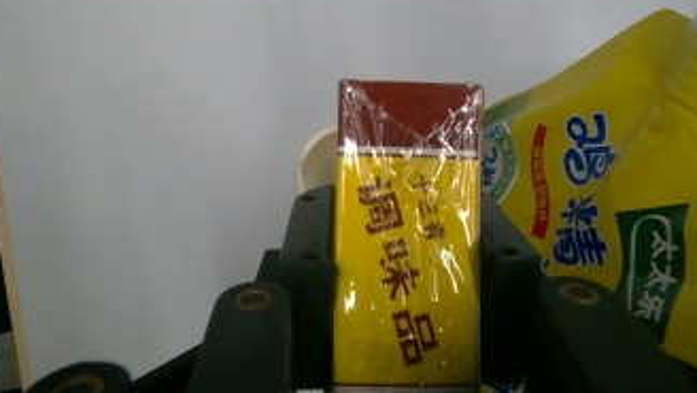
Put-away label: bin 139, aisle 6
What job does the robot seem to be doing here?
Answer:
Picking up a seasoning box
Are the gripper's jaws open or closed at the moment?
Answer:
They are closed around a yellow and dark red box.
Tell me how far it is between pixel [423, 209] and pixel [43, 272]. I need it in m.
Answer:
My estimate is 0.249 m.
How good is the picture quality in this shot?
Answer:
It is a bit dim and grainy, with some glare on shiny wrapping, but the large print is readable.
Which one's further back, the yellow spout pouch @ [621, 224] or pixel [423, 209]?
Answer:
The yellow spout pouch @ [621, 224] sits farther back.
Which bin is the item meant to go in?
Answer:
Bin 139
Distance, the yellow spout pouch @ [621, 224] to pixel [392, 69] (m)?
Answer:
I get 0.181 m.
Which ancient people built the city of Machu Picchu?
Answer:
The Inca
